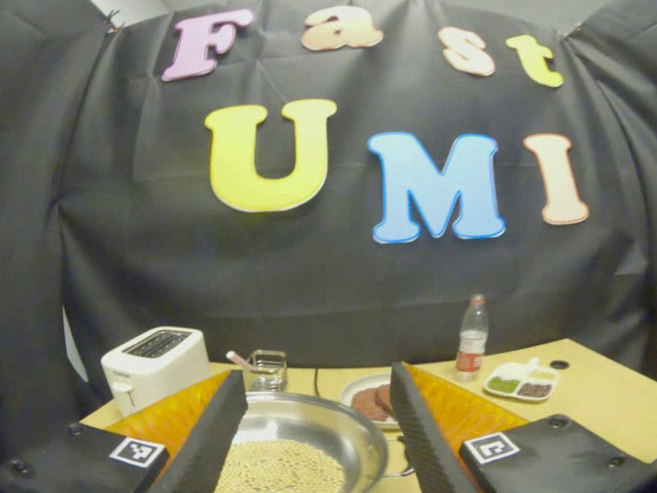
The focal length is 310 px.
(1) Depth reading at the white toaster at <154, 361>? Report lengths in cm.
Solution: 44.6cm
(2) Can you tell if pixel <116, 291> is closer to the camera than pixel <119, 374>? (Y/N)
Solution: N
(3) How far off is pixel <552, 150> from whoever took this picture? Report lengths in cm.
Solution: 79.4cm
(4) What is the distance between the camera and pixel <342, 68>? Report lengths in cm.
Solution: 80.6cm
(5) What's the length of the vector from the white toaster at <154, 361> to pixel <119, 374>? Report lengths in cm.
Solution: 8.0cm
